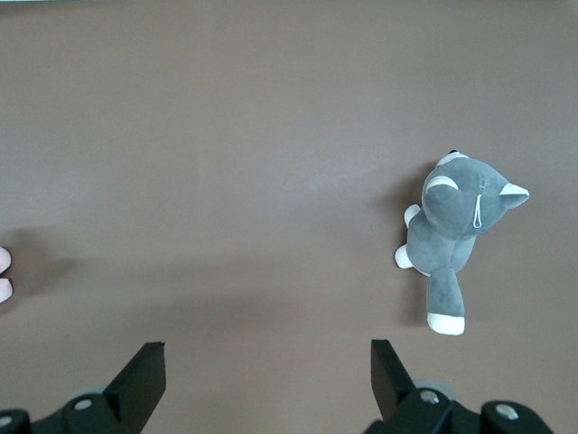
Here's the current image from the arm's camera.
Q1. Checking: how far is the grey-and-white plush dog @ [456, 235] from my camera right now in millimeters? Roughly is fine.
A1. By my estimate, the grey-and-white plush dog @ [456, 235] is 502 mm from the camera.

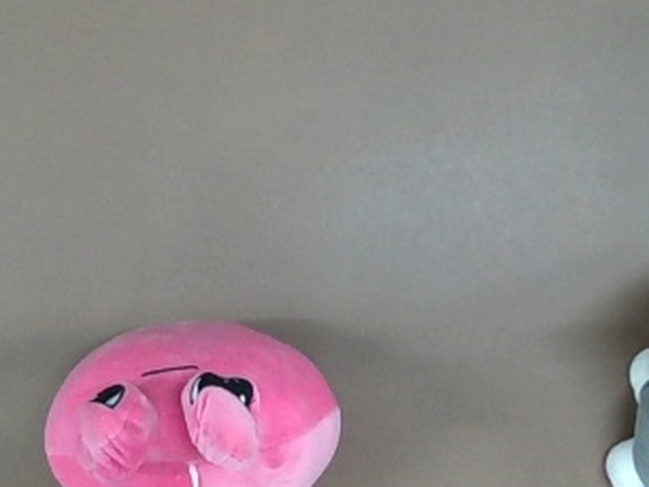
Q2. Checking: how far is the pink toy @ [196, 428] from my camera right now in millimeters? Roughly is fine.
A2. By my estimate, the pink toy @ [196, 428] is 442 mm from the camera.

